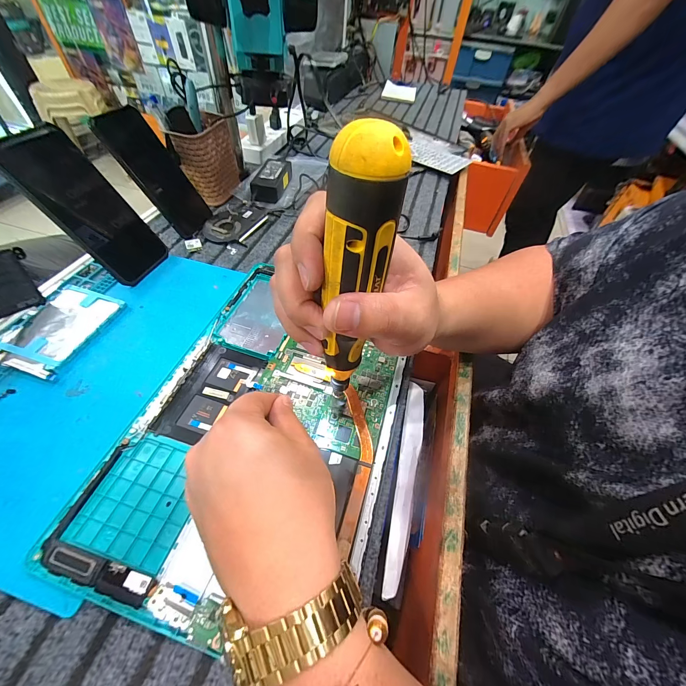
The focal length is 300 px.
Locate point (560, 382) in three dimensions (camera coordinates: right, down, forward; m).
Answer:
(0.174, 0.031, 0.240)

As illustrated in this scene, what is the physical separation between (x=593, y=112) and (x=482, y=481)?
101.8 centimetres

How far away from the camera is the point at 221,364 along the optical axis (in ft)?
1.05

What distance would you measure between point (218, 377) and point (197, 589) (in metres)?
0.17

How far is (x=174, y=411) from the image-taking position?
28.4cm

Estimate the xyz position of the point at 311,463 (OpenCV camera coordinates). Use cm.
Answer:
(-2.0, 7.4, 18.4)

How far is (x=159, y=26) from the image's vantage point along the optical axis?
1788 mm

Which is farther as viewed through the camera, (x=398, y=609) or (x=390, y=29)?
(x=390, y=29)

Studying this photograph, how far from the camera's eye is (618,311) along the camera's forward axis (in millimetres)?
236

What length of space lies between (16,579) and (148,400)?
14.0 cm

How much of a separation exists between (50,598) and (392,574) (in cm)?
25.3

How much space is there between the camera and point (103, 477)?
0.24 metres

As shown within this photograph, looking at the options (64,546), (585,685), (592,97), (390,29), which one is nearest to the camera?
(585,685)

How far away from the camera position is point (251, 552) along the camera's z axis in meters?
0.15

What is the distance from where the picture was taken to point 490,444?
0.29 meters

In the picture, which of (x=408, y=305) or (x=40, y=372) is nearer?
(x=408, y=305)

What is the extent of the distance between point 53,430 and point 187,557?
17.4cm

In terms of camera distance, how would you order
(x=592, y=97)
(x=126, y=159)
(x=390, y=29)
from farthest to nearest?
1. (x=390, y=29)
2. (x=592, y=97)
3. (x=126, y=159)

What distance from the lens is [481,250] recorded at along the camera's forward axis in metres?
1.71

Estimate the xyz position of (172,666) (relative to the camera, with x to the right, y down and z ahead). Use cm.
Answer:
(-10.8, 20.5, 18.9)

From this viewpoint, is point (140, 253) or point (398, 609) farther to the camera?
point (140, 253)

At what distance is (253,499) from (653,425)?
9.36 inches

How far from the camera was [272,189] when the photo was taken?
20.41 inches
